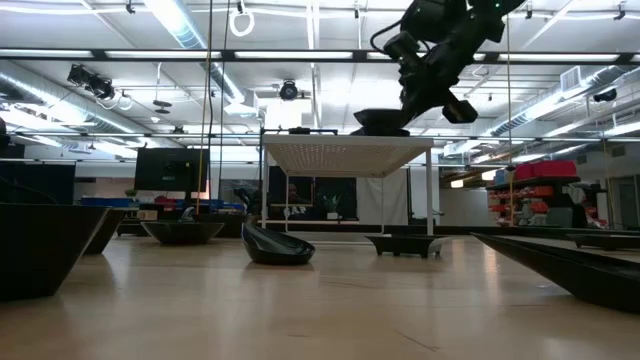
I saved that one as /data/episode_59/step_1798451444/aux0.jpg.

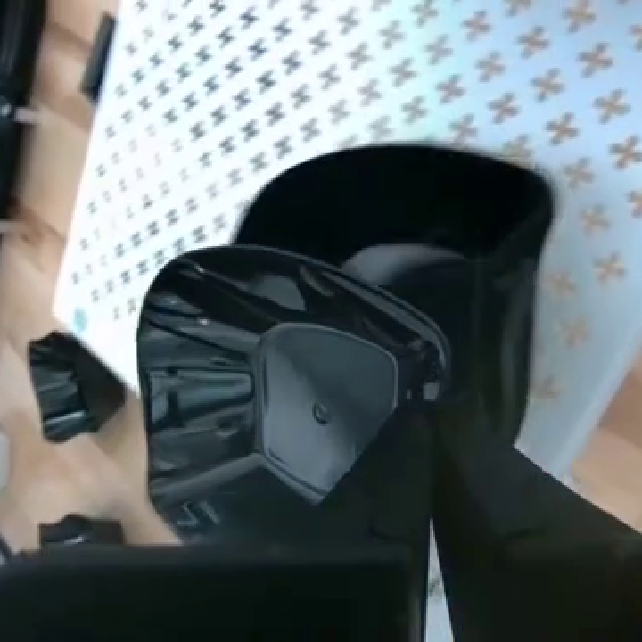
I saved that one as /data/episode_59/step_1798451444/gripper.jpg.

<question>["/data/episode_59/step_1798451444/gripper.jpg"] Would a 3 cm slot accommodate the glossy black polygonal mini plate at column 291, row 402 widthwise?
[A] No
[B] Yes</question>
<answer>A</answer>
